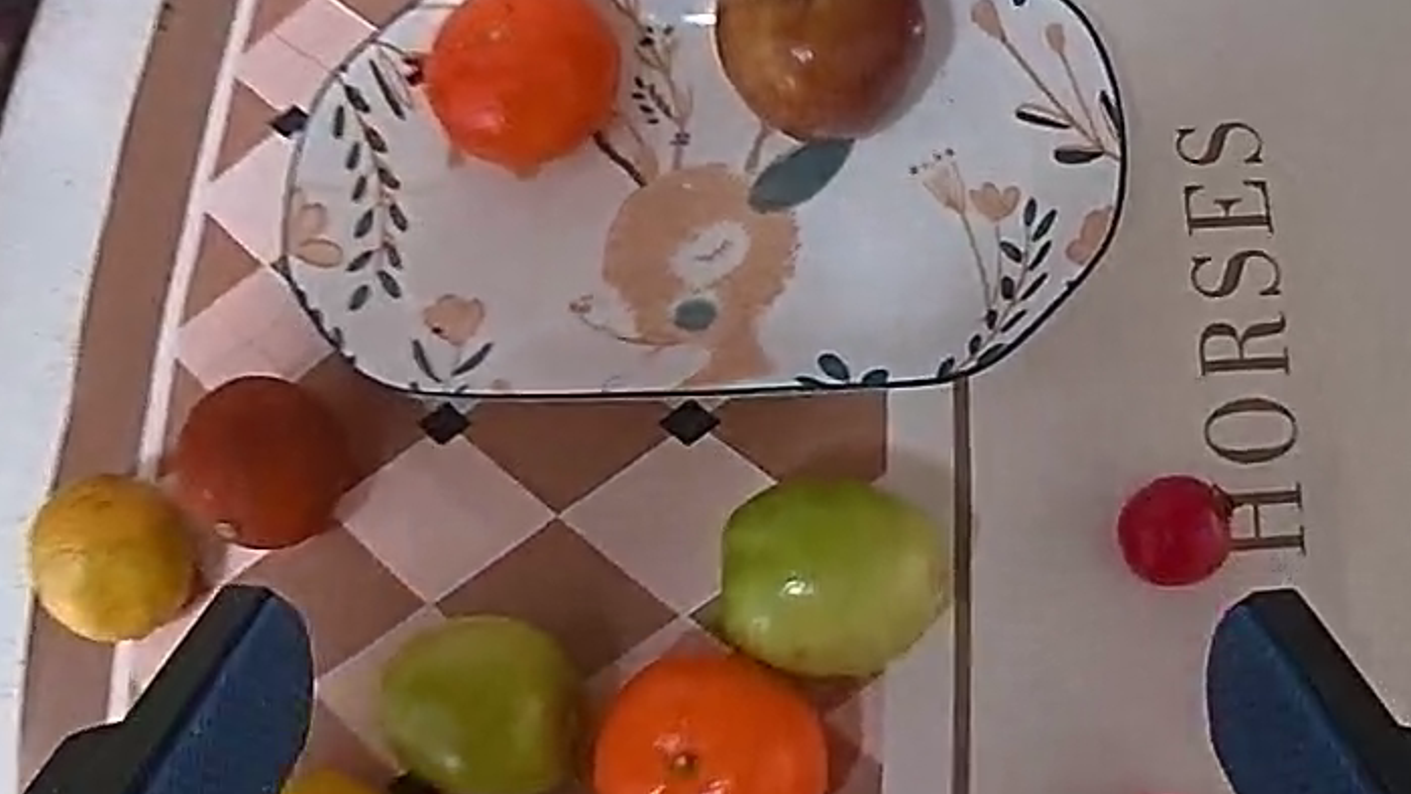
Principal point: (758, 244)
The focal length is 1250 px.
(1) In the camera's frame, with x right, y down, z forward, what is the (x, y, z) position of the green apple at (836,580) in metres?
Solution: (0.021, 0.082, 0.314)
